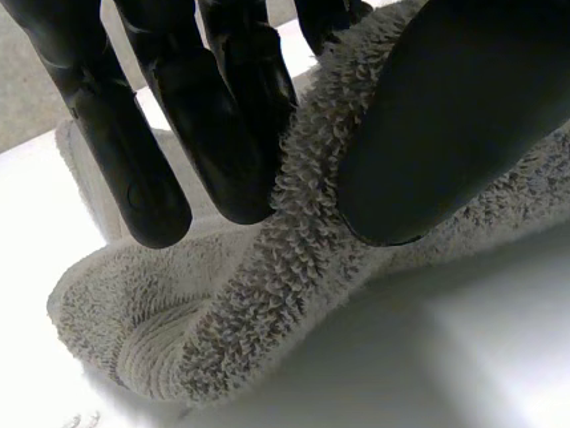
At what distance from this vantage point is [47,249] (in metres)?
0.36

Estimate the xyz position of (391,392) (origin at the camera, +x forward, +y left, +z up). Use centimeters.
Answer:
(15.7, -3.3, -5.5)

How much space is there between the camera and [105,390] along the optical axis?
20.8 centimetres

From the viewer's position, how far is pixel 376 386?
161 mm

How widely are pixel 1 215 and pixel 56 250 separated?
0.15 m

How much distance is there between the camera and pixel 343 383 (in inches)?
6.56

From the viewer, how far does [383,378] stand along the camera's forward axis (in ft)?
0.53

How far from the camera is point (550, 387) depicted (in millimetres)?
140

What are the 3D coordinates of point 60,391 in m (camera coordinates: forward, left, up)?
(0.219, 0.094, -0.074)

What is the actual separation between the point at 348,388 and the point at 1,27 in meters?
0.66

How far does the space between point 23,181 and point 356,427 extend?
19.40 inches

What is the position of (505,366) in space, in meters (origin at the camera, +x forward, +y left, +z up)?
(0.151, -0.066, -0.045)

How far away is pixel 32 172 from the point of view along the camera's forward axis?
1.829 feet

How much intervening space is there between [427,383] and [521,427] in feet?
0.10

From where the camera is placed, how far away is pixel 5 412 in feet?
0.73

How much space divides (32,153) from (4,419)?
1.555 ft

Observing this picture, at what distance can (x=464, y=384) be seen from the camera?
0.494ft

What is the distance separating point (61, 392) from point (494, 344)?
0.17 metres
